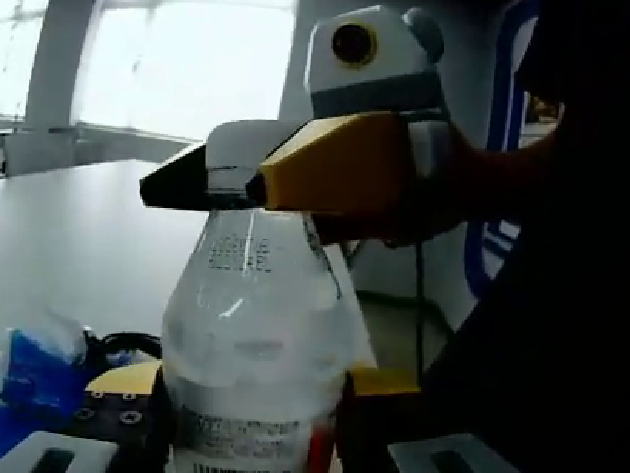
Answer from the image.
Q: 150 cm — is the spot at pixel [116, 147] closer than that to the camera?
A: No
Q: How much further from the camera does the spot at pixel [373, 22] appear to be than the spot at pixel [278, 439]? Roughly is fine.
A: Around 6 cm
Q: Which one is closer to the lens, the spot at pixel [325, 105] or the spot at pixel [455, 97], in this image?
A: The spot at pixel [325, 105]
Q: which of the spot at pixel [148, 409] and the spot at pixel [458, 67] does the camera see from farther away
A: The spot at pixel [458, 67]
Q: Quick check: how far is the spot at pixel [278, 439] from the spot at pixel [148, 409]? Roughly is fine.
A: Around 4 cm
